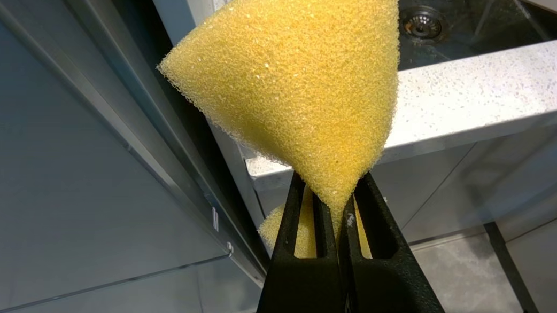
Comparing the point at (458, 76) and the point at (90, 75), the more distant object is the point at (458, 76).
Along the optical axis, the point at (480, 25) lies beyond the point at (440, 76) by 26.6 centimetres.
